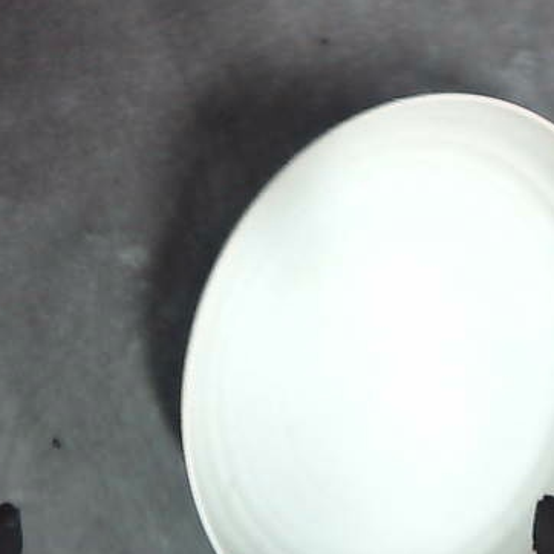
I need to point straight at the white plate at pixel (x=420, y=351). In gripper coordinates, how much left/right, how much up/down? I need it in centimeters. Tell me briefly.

It's 5.3cm right and 2.3cm down in the gripper's frame.

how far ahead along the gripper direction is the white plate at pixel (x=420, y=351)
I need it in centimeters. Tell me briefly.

Close to 14.9cm.

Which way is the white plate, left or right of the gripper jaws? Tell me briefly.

Pretty sure it's right.

